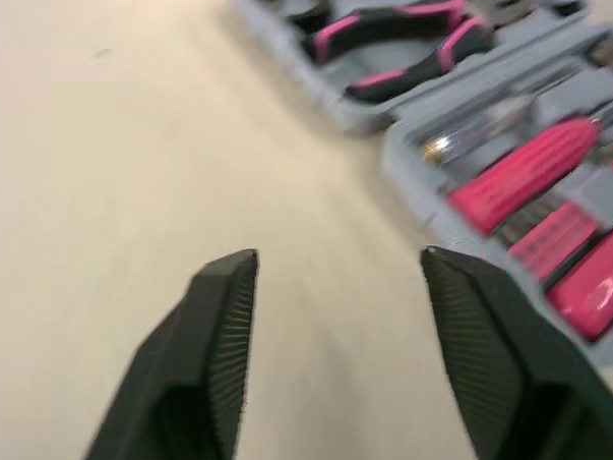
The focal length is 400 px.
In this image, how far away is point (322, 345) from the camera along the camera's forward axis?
0.455ft

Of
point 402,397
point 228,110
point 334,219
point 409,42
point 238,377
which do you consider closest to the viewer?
point 238,377

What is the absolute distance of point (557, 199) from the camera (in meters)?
0.172

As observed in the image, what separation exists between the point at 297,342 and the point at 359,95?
115 millimetres

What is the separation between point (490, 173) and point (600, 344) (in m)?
0.074

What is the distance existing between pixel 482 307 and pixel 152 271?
0.116 meters

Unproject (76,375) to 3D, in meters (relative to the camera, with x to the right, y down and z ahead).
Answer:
(-0.074, 0.047, 0.128)

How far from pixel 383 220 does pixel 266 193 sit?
5.0cm

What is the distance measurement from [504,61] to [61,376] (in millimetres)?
236

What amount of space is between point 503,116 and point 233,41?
142mm

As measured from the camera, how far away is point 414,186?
0.167 meters

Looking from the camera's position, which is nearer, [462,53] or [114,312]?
[114,312]

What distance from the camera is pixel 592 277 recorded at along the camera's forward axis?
14.6cm

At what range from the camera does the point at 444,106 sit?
0.592 feet

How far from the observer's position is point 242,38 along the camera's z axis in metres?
0.210

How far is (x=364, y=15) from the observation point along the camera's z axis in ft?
0.667

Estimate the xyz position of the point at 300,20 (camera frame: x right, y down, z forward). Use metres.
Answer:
(-0.003, -0.108, 0.205)

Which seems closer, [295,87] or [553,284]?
[553,284]

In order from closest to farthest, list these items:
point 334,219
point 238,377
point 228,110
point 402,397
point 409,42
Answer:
point 238,377, point 402,397, point 334,219, point 228,110, point 409,42

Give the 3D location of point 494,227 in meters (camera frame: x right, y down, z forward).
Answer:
(0.075, -0.001, 0.159)

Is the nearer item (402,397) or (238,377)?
(238,377)

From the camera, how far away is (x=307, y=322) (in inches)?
5.59

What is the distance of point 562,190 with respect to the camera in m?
0.173
